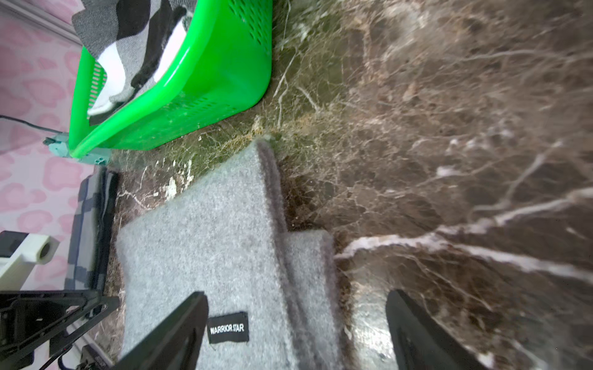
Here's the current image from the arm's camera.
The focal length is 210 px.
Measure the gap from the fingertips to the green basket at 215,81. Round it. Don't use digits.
Sixteen centimetres
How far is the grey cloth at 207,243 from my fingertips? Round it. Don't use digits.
Twelve centimetres
